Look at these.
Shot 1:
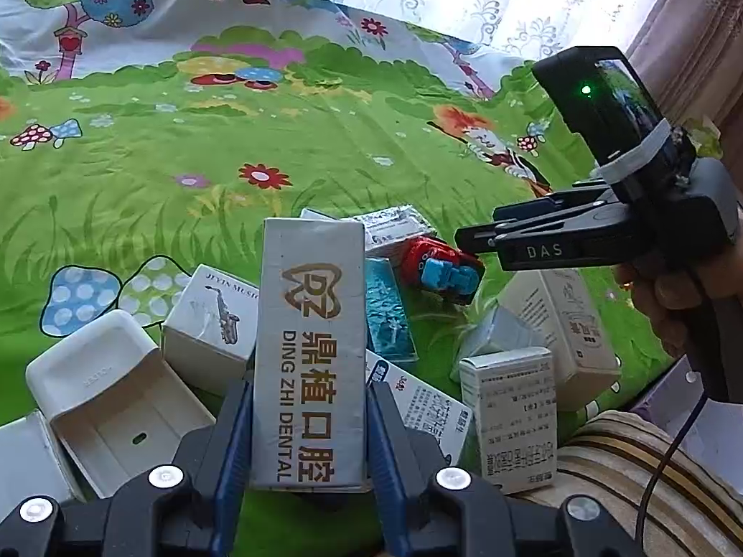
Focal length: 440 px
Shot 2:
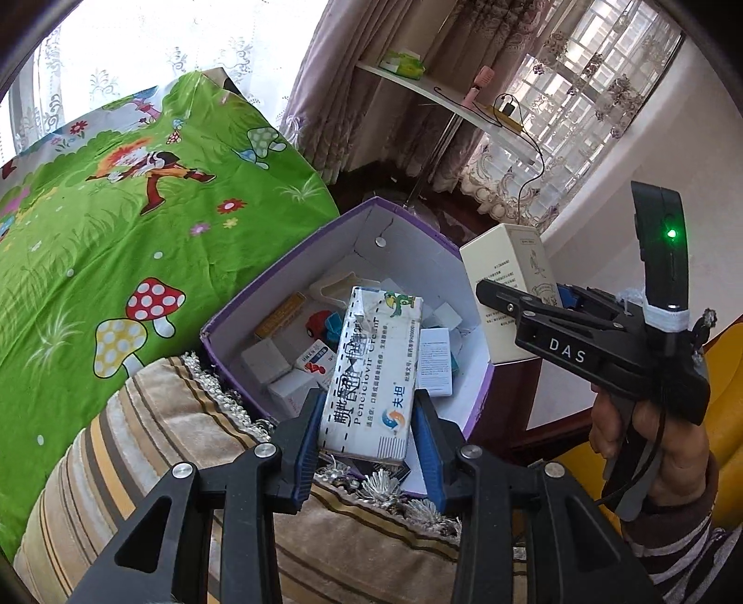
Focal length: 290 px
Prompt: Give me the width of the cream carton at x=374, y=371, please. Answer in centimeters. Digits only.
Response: 3.2

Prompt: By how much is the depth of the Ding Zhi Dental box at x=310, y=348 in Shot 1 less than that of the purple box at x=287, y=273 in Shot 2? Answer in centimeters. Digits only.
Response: 18.0

